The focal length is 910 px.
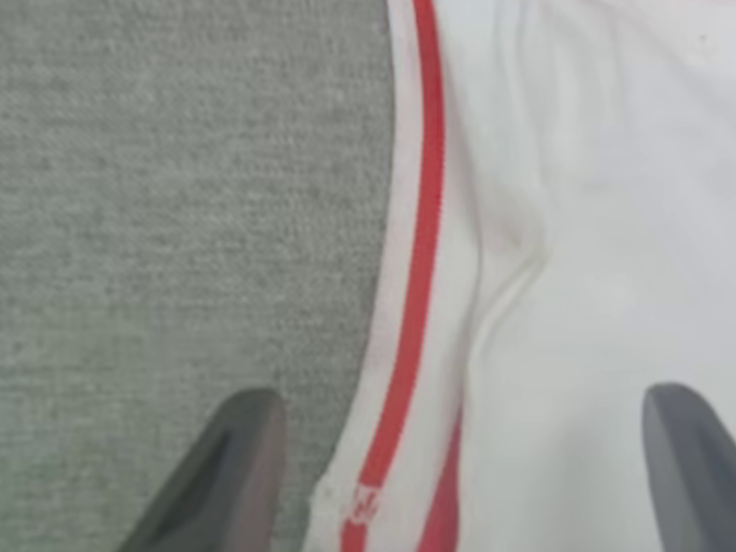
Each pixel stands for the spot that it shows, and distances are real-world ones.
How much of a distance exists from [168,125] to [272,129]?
0.60 inches

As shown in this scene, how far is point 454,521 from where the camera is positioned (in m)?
0.13

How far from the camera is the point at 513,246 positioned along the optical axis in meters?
0.14

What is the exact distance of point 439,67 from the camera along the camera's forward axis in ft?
0.49

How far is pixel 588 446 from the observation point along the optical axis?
0.430 feet

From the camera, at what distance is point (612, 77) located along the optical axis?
14.2cm

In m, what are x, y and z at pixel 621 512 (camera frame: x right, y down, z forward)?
(0.037, 0.035, 0.130)

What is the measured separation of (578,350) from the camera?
0.14 m

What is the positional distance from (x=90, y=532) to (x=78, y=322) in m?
0.03

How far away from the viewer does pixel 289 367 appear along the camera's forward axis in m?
0.14

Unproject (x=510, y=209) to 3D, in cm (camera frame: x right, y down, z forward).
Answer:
(2.2, -1.0, 13.8)

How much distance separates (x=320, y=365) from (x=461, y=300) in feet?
0.08

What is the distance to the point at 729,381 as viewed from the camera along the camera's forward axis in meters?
0.14

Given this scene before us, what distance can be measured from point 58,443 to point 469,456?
5.6 centimetres

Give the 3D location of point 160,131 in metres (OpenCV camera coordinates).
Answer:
(-0.030, -0.022, 0.145)

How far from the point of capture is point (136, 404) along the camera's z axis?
5.22 inches

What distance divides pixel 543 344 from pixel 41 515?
0.07 metres

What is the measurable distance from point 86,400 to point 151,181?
33 millimetres
